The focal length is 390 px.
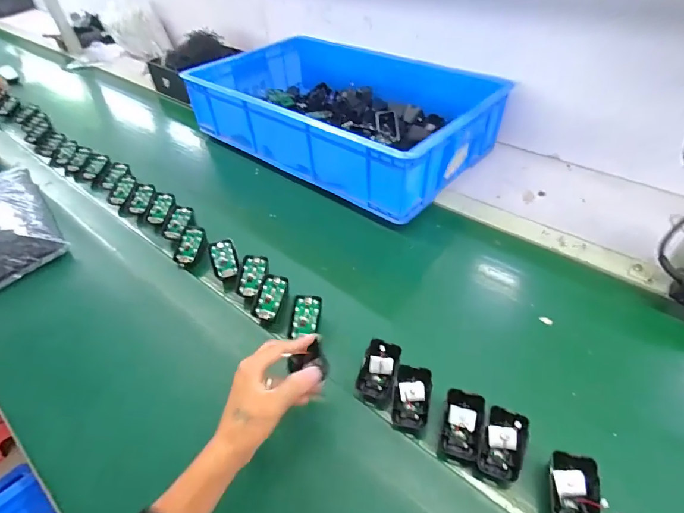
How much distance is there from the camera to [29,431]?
0.491m

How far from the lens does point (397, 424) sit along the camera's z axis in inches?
18.29

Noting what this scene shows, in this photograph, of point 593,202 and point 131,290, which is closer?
point 131,290

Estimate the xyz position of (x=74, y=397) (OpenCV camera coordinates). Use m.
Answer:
(-0.359, 0.189, 0.525)

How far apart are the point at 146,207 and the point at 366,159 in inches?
17.53

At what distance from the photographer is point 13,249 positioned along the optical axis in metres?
0.670

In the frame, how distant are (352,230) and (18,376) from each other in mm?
553

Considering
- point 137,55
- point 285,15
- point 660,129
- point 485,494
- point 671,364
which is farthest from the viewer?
point 137,55

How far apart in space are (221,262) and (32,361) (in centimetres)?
28.5

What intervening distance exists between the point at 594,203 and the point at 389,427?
1.941 feet

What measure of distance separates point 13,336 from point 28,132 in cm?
77.7

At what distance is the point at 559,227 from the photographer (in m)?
0.691

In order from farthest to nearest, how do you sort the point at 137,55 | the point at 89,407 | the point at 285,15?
the point at 137,55, the point at 285,15, the point at 89,407

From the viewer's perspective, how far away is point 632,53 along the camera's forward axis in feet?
2.371

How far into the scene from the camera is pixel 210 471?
0.355 m

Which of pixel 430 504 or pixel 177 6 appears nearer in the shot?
pixel 430 504

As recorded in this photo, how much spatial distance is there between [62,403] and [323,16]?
1.017 m

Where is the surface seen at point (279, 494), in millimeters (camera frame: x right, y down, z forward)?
(-72, 274, 451)

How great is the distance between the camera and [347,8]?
3.274 ft

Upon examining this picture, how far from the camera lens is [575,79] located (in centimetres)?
81.4

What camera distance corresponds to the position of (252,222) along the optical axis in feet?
2.486

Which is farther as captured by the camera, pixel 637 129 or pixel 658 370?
pixel 637 129

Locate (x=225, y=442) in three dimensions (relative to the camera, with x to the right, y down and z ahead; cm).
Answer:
(-10.9, 17.4, 36.6)
